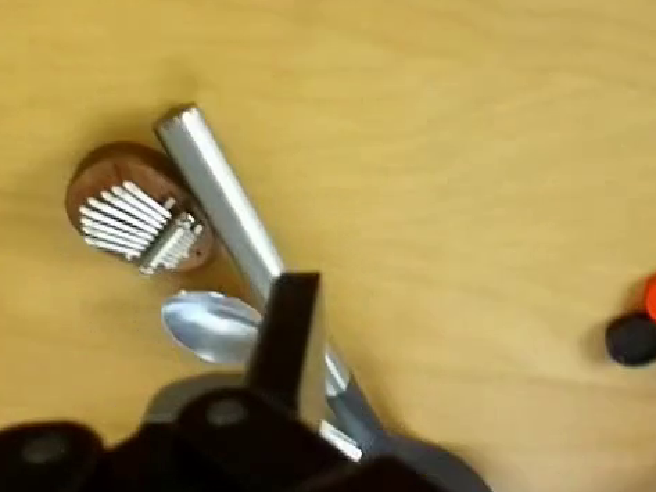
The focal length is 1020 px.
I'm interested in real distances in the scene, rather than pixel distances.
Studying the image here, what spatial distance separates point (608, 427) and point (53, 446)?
48.2 cm

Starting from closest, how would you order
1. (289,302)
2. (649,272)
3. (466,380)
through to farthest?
(289,302)
(649,272)
(466,380)

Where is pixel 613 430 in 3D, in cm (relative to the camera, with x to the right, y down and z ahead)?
(15.6, 10.1, 55.2)

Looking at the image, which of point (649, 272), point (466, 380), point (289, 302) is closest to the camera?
point (289, 302)

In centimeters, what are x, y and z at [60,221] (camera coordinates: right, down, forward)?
(-12.4, -1.2, 48.8)

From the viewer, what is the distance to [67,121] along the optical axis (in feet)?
1.51

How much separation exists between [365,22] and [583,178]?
12.7 centimetres

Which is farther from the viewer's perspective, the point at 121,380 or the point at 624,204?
the point at 121,380

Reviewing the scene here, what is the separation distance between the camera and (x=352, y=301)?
0.51 m

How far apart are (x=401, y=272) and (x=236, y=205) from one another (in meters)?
0.09

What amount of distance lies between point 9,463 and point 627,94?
1.253ft

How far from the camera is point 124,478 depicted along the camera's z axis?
116 mm

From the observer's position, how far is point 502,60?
435 mm

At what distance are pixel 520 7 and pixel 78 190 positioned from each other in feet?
0.68

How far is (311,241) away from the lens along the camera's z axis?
0.49 m

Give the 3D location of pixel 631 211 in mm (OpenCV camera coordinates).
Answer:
(145, -17, 475)

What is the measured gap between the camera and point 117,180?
0.45m

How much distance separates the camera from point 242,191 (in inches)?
18.45

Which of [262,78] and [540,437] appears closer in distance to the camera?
[262,78]

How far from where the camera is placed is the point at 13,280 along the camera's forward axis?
507mm

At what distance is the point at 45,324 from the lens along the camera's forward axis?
0.52 meters

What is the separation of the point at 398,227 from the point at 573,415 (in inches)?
6.02
